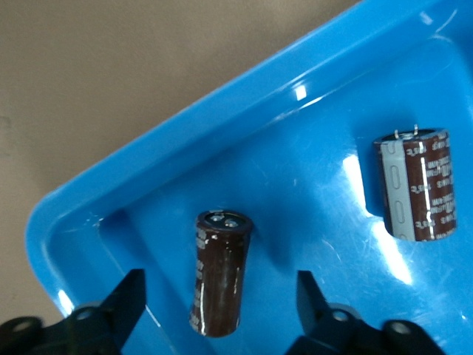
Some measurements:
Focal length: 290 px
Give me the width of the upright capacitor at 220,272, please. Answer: The true width of the upright capacitor at 220,272 is 2.4 centimetres.
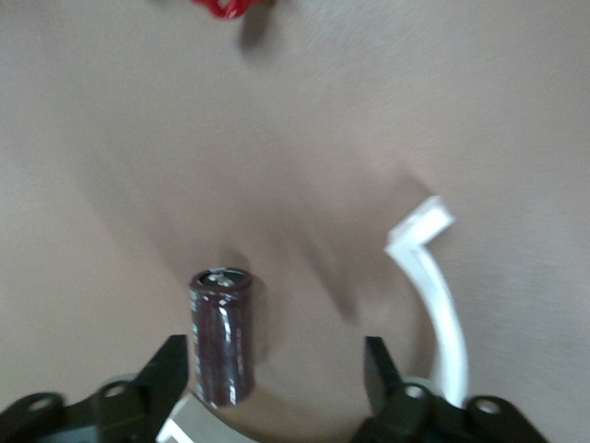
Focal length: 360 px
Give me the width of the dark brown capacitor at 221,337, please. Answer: The true width of the dark brown capacitor at 221,337 is 2.8 centimetres.
